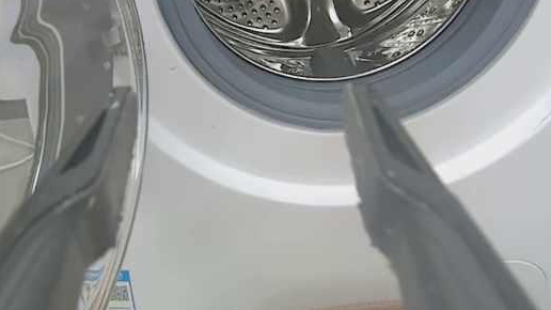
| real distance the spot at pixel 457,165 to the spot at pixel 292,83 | 190mm |
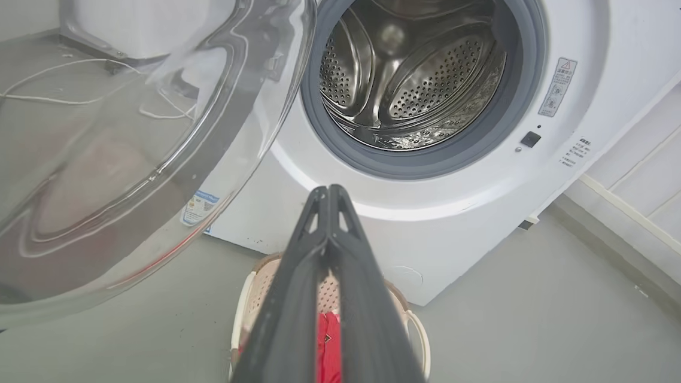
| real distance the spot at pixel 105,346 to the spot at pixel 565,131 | 801mm |
